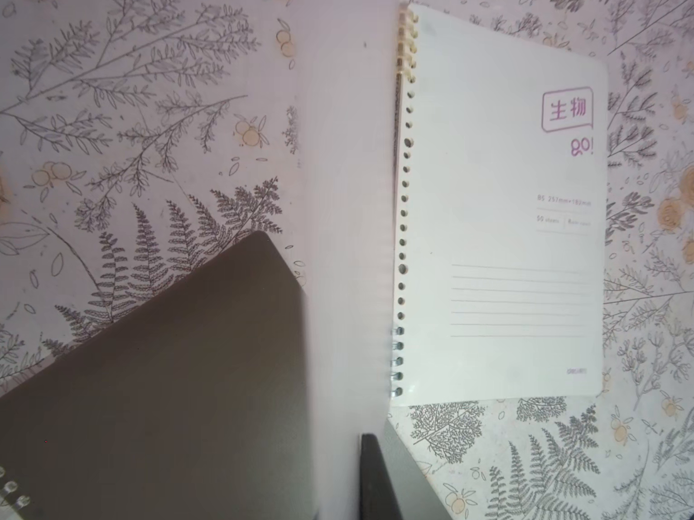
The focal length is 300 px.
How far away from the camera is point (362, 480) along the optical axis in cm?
7.1

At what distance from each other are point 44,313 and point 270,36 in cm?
19.8

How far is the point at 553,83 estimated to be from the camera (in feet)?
0.76

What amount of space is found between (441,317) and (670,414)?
0.762ft

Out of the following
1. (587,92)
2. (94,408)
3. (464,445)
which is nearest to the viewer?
(94,408)

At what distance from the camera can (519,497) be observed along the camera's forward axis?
21.4 centimetres

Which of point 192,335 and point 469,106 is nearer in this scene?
point 192,335

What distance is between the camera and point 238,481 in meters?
0.18

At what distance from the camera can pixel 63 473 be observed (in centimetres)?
17.1

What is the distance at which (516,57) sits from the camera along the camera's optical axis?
0.740 feet

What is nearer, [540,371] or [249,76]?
[249,76]

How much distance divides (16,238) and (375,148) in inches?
8.14

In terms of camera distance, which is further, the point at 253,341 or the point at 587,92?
the point at 587,92

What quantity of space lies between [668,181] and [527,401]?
0.714 feet

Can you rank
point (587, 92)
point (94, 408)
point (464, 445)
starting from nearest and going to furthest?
point (94, 408) → point (464, 445) → point (587, 92)

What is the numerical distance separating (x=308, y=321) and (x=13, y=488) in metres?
0.17

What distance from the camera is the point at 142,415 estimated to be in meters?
0.18

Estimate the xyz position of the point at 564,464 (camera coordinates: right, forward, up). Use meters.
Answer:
(0.172, 0.222, -0.150)

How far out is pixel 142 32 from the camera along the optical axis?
188mm

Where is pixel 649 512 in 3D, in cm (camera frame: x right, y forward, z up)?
(25.7, 23.2, -20.0)

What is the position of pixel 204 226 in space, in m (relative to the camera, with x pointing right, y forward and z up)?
(-0.084, 0.189, 0.018)

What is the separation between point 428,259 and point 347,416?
4.41 inches

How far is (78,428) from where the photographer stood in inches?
6.83
